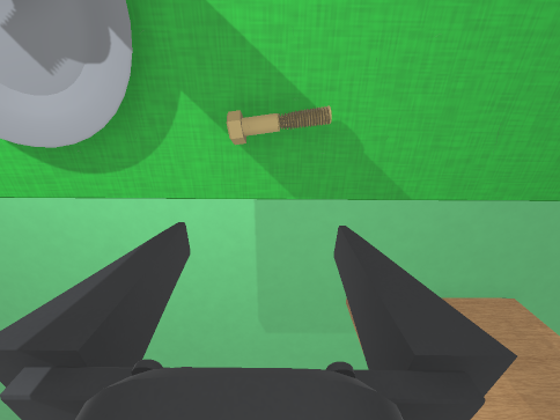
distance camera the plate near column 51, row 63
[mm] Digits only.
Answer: 242
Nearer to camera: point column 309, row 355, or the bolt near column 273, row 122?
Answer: bolt near column 273, row 122
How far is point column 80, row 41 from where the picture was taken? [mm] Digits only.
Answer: 234
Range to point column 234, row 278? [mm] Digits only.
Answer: 1169
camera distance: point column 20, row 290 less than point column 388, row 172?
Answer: No
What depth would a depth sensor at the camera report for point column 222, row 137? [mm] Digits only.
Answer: 282
